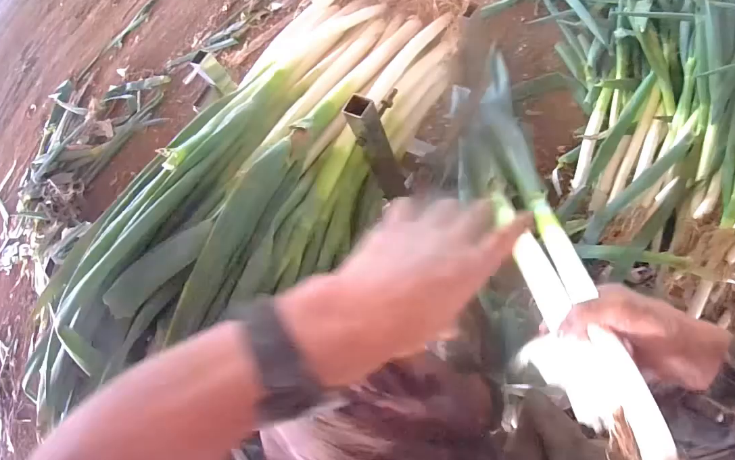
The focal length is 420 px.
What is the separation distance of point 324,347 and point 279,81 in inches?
17.34

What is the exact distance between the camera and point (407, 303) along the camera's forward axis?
239 millimetres

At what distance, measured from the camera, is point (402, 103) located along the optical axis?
22.24 inches

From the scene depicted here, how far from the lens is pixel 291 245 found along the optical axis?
470 mm

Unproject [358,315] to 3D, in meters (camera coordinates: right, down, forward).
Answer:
(-0.005, 0.046, 0.221)

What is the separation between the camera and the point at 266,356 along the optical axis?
0.20 m

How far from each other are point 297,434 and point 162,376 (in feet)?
0.63

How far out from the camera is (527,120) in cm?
88.2

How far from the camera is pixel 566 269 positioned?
0.36 metres

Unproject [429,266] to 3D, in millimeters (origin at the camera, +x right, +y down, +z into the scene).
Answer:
(39, 23, 256)

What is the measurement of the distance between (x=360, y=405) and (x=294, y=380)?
5.97 inches

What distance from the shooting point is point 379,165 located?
558 mm

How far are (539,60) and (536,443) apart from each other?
33.52 inches

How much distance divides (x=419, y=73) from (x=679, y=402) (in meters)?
0.52

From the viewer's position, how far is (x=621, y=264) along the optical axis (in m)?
0.67

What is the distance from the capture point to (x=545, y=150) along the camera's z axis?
2.774 feet

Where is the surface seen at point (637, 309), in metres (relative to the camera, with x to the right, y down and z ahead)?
(0.204, 0.058, 0.263)
